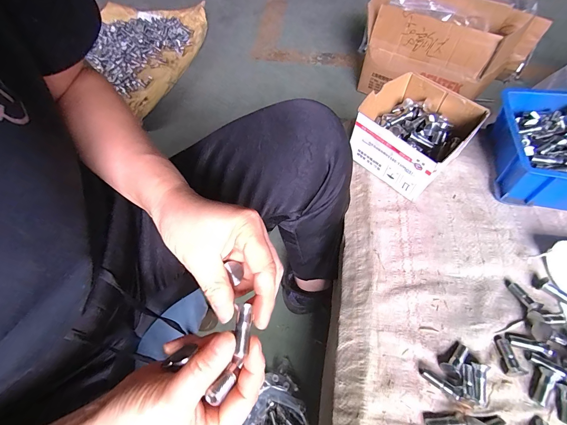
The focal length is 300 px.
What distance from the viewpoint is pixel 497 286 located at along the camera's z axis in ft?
1.226

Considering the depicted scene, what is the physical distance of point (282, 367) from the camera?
588 mm

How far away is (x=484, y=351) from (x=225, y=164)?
354 mm

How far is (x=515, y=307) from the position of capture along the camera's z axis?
1.172 ft

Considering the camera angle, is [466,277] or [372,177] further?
[372,177]

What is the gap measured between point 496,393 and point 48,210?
0.422 m

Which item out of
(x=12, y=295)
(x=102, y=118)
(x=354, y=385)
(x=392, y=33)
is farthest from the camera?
(x=392, y=33)

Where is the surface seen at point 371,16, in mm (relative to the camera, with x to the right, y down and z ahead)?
(278, -619, 946)

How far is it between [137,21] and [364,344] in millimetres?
1607

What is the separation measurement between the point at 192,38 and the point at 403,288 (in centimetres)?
134.5

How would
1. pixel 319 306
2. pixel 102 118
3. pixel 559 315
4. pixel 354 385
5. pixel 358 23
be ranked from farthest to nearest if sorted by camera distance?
pixel 358 23 > pixel 319 306 > pixel 559 315 > pixel 354 385 > pixel 102 118

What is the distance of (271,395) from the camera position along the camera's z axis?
523 mm

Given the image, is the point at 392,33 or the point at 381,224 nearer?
the point at 381,224

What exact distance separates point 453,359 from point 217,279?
0.264 meters

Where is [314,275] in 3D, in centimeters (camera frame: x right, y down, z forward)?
(5.5, 11.1, 53.1)

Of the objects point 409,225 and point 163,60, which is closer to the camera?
point 409,225

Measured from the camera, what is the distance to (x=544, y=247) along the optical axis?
1.278 ft

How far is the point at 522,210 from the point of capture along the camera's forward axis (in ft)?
1.413

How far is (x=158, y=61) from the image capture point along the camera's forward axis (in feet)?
3.923

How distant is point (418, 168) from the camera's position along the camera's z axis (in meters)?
0.390

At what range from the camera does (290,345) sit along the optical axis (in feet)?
2.013

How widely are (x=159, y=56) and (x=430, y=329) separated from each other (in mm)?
1333

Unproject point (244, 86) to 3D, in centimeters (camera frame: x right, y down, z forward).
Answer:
(-14.4, -46.4, 111.3)
